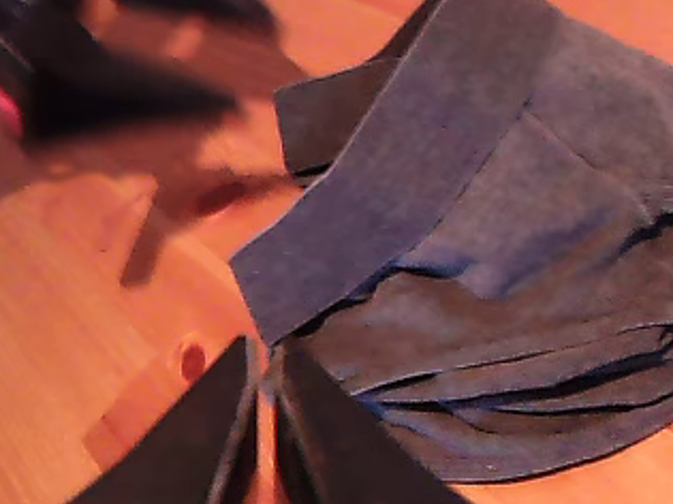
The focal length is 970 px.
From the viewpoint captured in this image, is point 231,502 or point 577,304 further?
point 577,304

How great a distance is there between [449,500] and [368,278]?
0.790 ft

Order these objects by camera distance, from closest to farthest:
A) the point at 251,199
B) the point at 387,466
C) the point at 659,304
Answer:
the point at 387,466 → the point at 659,304 → the point at 251,199

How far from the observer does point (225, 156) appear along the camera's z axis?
1.517 feet

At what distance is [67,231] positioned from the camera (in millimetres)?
495

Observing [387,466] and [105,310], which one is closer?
[387,466]

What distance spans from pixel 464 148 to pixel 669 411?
9.5 centimetres

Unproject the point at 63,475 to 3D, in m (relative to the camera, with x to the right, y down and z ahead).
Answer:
(-0.112, 0.092, 0.402)

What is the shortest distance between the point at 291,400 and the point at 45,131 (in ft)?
0.910

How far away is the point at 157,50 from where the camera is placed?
1.804ft

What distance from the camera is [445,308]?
0.319 metres

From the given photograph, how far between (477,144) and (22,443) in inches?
9.73

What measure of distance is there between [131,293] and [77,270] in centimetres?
4.6

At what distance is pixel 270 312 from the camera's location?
1.144 feet

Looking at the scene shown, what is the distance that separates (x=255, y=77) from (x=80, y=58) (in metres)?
0.162

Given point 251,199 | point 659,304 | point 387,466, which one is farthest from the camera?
point 251,199

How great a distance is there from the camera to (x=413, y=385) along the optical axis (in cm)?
31.7

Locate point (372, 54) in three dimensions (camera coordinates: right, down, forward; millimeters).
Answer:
(17, -93, 451)

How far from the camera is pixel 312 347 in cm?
34.1

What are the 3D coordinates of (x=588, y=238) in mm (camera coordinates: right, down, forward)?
(74, -5, 298)

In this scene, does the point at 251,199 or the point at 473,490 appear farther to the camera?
the point at 251,199

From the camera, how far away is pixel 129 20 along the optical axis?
1.922 feet

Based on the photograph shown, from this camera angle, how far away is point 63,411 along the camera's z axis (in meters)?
0.423
